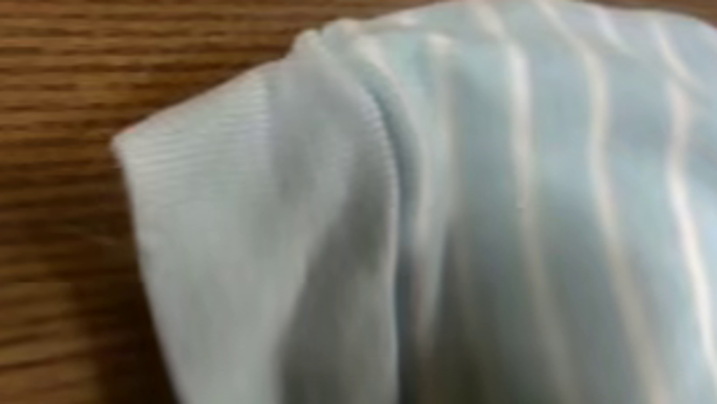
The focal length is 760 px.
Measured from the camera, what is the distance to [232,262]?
0.321 ft

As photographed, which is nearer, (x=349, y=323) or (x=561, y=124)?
(x=349, y=323)

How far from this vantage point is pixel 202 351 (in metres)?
0.094

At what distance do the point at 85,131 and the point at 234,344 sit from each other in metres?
0.033

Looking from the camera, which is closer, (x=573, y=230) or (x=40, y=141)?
(x=40, y=141)

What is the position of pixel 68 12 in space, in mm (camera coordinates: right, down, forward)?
(-36, -23, 93)

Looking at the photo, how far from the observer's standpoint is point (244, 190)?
0.100 meters

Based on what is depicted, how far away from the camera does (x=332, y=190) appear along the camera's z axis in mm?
105

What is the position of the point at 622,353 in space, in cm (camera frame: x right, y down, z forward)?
(3.9, 2.3, 11.4)

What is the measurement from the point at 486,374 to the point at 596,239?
0.027 metres

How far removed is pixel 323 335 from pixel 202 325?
0.68 inches

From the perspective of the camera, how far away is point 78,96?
9.2 cm

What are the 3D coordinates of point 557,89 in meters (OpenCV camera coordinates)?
(0.031, -0.018, 0.126)

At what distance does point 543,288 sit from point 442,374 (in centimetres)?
1.9

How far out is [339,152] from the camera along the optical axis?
4.14 inches

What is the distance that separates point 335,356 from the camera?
103mm

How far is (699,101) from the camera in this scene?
14.7 centimetres

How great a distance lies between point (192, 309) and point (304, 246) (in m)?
0.018

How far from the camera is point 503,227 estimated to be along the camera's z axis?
0.376ft

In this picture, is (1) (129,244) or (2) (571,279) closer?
(1) (129,244)

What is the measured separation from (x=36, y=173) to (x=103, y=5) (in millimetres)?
24
